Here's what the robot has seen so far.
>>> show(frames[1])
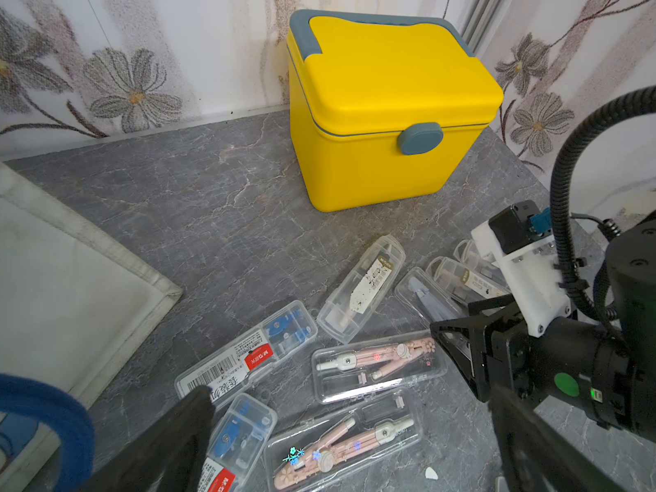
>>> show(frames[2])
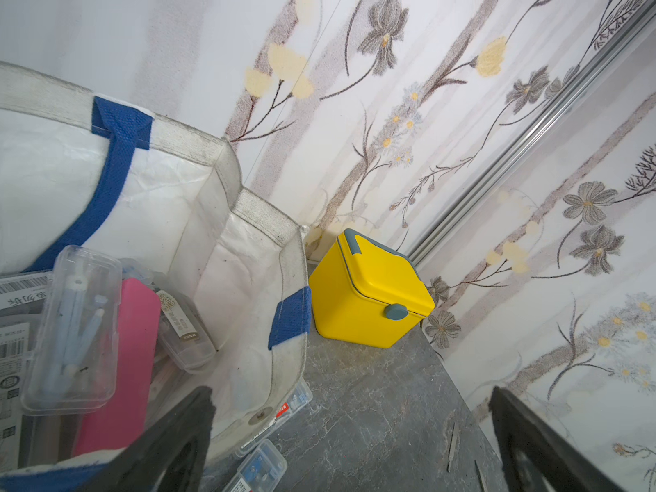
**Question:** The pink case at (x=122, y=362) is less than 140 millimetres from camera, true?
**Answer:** no

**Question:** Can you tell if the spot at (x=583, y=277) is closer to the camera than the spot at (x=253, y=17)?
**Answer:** no

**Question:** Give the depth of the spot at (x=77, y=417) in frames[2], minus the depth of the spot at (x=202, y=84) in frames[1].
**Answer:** -180 millimetres

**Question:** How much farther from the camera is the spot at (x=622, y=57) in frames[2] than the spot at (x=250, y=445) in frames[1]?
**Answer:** 365 millimetres

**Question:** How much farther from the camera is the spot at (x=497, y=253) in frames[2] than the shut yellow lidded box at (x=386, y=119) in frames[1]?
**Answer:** 473 millimetres

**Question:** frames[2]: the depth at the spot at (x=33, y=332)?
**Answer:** 223 millimetres

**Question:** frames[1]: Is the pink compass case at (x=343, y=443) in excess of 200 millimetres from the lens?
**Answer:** yes

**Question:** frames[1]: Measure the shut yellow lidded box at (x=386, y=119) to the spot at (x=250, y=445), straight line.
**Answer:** 283 millimetres

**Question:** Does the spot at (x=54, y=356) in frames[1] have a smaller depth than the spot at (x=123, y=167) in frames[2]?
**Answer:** yes

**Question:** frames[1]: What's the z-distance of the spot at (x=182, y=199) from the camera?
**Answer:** 332 millimetres

